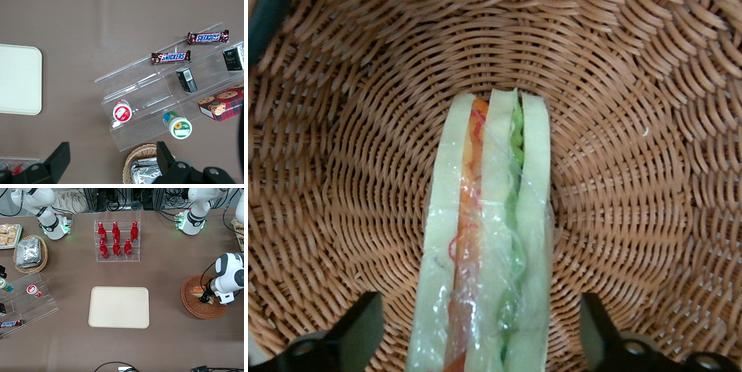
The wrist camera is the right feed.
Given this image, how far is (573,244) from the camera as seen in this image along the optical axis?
200 mm

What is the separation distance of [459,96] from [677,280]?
16.1 centimetres

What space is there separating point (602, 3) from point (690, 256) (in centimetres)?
14.3

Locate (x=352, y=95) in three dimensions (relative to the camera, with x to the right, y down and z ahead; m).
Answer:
(-0.080, -0.051, 0.199)

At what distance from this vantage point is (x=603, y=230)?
0.638 ft

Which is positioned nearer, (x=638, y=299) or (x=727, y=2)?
(x=727, y=2)

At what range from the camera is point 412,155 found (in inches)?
7.92

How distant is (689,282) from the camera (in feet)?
0.624

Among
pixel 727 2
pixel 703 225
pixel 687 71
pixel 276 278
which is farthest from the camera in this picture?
pixel 276 278

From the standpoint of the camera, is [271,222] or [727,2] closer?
[727,2]

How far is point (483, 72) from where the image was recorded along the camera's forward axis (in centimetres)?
18.6

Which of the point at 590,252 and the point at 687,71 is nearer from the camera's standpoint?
the point at 687,71

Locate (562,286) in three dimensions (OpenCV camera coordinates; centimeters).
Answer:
(4.2, 6.1, 20.8)

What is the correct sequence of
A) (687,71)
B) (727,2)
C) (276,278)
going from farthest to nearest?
(276,278), (687,71), (727,2)

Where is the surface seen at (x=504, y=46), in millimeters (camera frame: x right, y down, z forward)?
(5, -73, 181)

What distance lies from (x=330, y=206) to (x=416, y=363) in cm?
13.6

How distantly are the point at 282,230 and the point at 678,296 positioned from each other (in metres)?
0.231

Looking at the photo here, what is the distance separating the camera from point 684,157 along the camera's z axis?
18.2 centimetres

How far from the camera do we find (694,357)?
0.316ft

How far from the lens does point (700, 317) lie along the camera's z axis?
0.590ft

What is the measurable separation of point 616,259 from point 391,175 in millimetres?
140

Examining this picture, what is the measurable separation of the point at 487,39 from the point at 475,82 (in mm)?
23

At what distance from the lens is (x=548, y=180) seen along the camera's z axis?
149 millimetres
